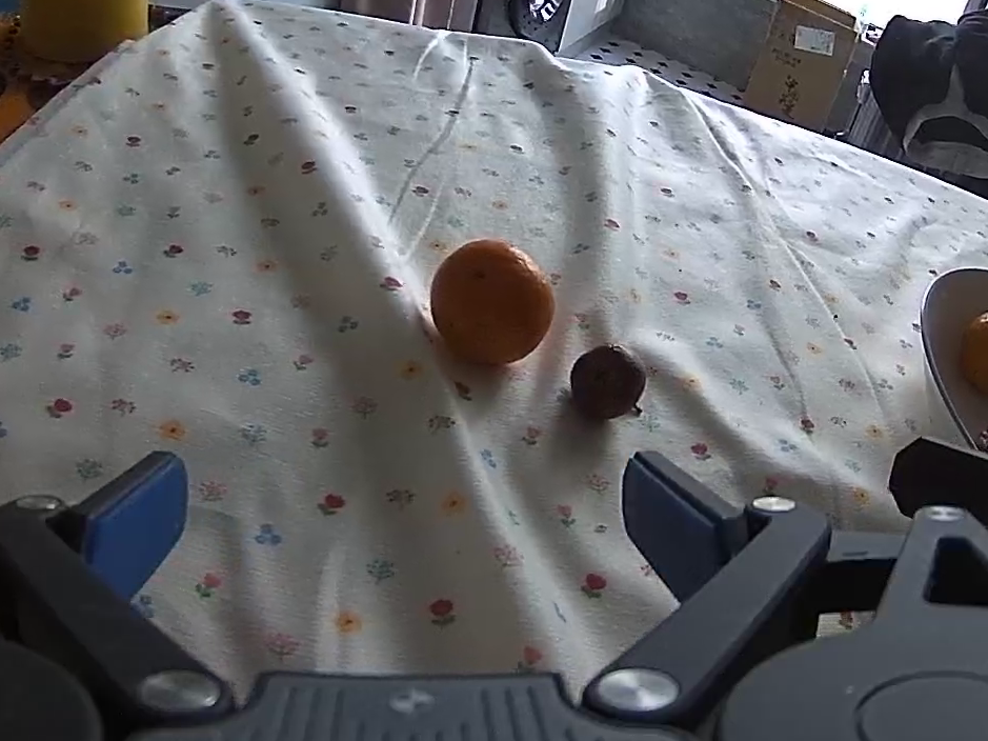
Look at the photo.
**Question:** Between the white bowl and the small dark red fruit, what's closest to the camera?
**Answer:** The nearer one is the small dark red fruit.

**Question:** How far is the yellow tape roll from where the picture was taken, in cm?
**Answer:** Depth: 39.1 cm.

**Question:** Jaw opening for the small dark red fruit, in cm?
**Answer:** Roughly 2.6 cm.

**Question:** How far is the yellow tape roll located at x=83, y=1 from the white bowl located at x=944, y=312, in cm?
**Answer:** Roughly 46.8 cm.

